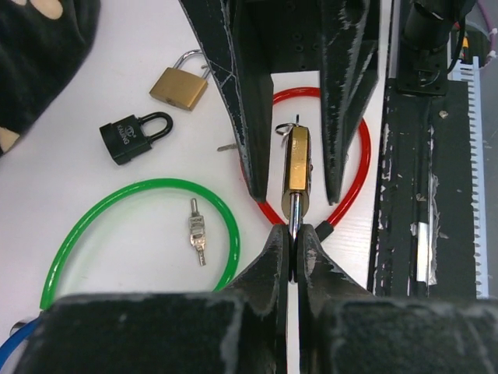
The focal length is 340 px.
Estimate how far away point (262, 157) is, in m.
0.155
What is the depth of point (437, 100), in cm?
46.5
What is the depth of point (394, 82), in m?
0.480
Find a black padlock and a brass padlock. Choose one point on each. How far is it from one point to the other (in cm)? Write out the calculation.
Black padlock: at (128, 143), depth ≈ 42.7 cm
Brass padlock: at (178, 89), depth ≈ 46.8 cm
Difference in the image plane ≈ 9.5 cm
Depth difference = 46.8 - 42.7 = 4.1 cm
Distance = √(difference in the image plane² + depth difference²) = √(9.5² + 4.1²) = 10.3 cm
